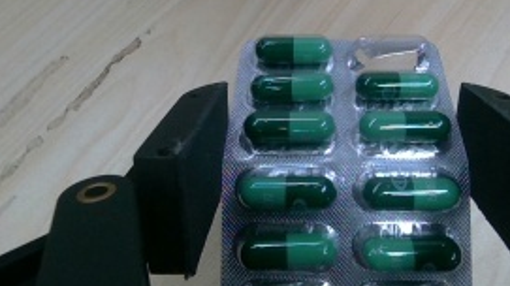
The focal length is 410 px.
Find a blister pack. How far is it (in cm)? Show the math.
Pixel: (347, 194)
Edges: (224, 173), (467, 173)
Apparent size = 467 - 224 = 243 px
Physical size ≈ 5.1 cm
Depth = focal length · physical size / apparent size = 410 · 5.1 / 243 = 8.6 cm
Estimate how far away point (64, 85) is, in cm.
20.1
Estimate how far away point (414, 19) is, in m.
0.216
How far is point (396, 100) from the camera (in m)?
0.093
